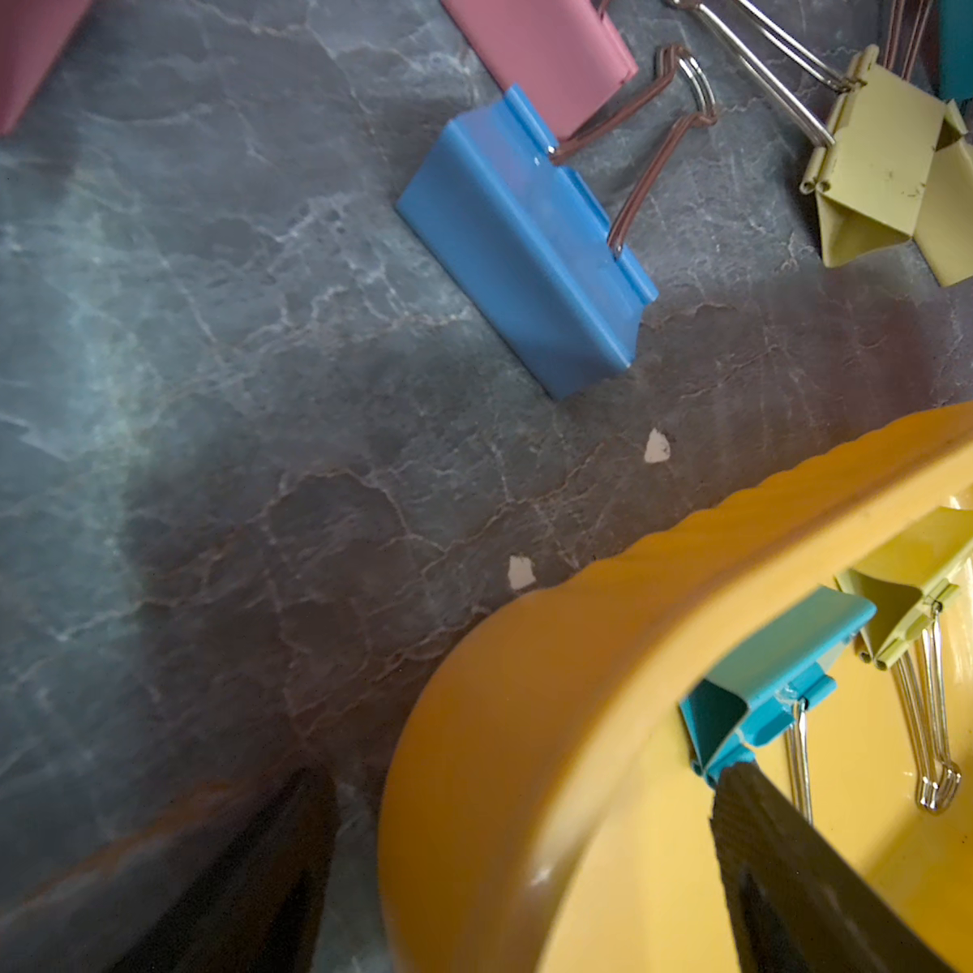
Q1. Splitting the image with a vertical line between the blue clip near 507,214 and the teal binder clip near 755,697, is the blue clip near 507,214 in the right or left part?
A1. left

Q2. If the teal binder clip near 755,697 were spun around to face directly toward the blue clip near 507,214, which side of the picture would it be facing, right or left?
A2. left

